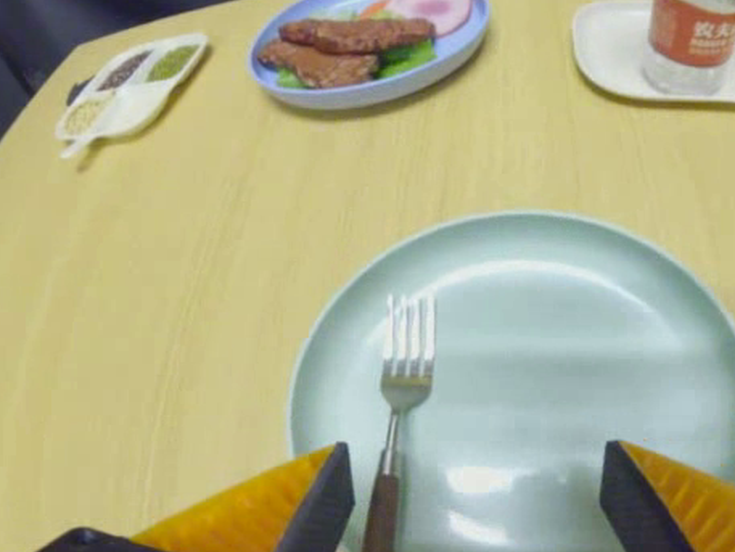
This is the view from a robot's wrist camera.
Could you tell me how far apart the white coaster tray at pixel 616,55 and the pale green plate at pixel 591,319 really are?
25.2 cm.
Any idea how far pixel 713,102 is from the fork at pixel 386,464?
33.9 cm.
Compute the depth of the white coaster tray at pixel 616,55 in camera coordinates.
32.9 cm.
